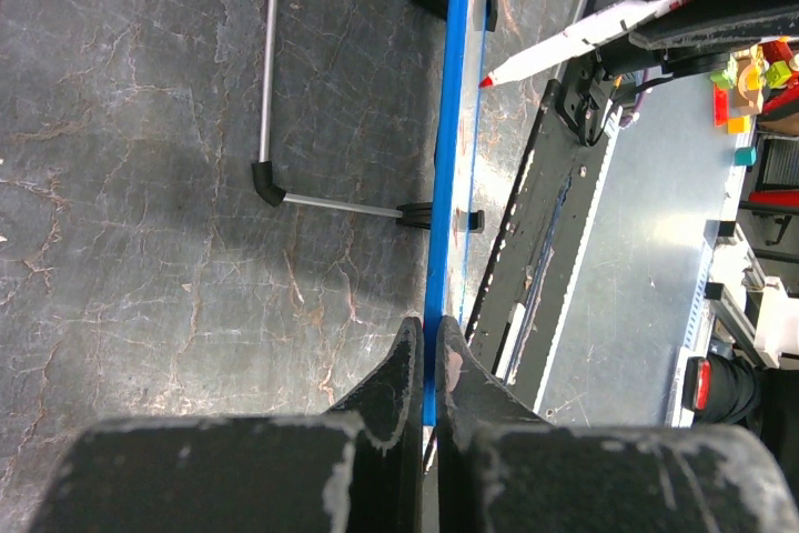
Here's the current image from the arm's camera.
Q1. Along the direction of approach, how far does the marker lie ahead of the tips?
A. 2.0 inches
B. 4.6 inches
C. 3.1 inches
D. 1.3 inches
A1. C.

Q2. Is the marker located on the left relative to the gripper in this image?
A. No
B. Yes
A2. A.

